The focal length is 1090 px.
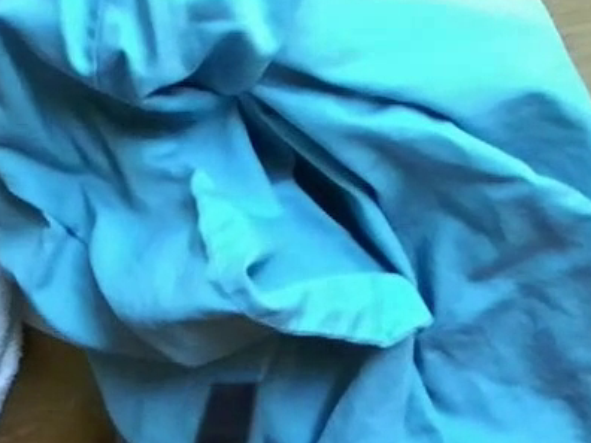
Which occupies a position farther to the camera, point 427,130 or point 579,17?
point 579,17

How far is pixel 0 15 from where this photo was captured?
1.270ft

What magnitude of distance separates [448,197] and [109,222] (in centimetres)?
13.3

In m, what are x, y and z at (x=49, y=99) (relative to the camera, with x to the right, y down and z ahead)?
(-0.092, -0.046, 0.422)

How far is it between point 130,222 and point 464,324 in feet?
0.469

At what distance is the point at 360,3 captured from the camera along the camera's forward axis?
40.2 cm

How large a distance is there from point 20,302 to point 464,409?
21.4 centimetres

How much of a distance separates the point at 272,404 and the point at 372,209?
9.8 centimetres

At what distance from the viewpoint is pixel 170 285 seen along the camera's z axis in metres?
0.393

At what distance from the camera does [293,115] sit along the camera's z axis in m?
0.410

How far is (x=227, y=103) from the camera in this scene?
0.433m

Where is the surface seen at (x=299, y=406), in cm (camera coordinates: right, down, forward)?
(0.2, 7.9, 46.4)

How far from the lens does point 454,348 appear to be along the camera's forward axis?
0.460 metres

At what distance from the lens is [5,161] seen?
1.415 feet

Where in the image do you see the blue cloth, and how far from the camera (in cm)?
(500, 233), 42.4 cm

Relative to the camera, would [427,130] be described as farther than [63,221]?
No

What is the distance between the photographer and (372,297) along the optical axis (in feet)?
1.378
